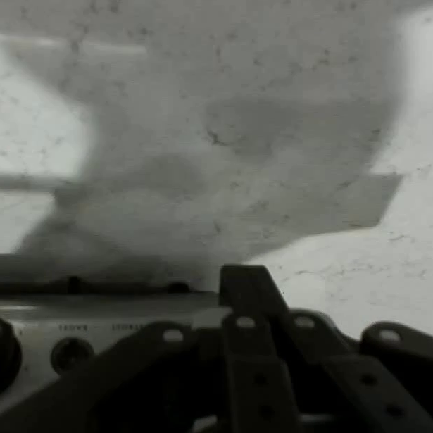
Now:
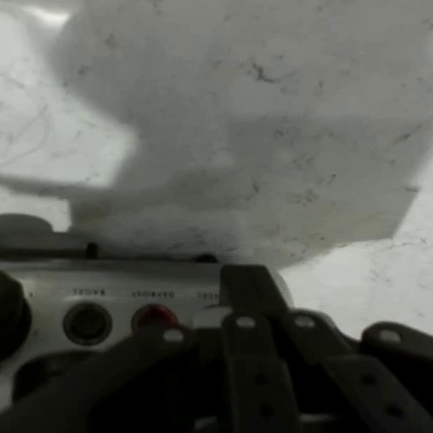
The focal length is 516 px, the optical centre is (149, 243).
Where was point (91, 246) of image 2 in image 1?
[73, 280]
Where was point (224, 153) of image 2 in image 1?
[189, 198]
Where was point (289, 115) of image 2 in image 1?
[245, 166]
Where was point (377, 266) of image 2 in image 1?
[334, 285]
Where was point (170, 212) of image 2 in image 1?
[143, 248]
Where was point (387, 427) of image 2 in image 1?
on the gripper
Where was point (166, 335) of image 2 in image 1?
on the gripper
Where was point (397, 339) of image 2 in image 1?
on the gripper
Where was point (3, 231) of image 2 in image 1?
out of view
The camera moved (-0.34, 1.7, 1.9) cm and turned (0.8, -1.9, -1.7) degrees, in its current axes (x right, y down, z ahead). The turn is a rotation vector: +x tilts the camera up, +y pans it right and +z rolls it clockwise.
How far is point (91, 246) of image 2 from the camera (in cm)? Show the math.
Same point in image 1: (73, 280)
Lens distortion: small
Without the rotation = (73, 280) rotated by (-0.8, 1.9, 1.7) degrees = (89, 285)
Disparity in y = 285 - 246 = 39 px
Pixels from centre = 285 - 243 = 42 px
Depth = (focal length * move down - pixels from centre * move ahead) / disparity = (516 * 1.7 - 42 * 1.9) / 39 = (877.2 - 79.8) / 39 = 797.4 / 39 = 20.4 cm
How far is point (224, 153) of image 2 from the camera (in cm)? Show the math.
Same point in image 1: (189, 198)
Lens distortion: small
Without the rotation = (189, 198) rotated by (-0.8, 1.9, 1.7) degrees = (207, 207)
Disparity in y = 207 - 153 = 54 px
Pixels from centre = 207 - 243 = -36 px
Depth = (focal length * move down - pixels from centre * move ahead) / disparity = (516 * 1.7 - (-36) * 1.9) / 54 = (877.2 - (-68.4)) / 54 = 945.6 / 54 = 17.5 cm
